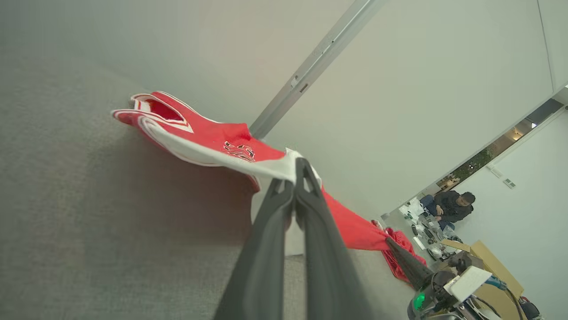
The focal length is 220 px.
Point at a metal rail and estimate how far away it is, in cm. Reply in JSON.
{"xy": [311, 67], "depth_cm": 69.1}
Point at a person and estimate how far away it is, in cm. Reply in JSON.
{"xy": [452, 207], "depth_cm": 291.7}
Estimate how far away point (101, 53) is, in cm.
53.1
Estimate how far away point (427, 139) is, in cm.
101.9
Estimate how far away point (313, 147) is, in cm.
91.2
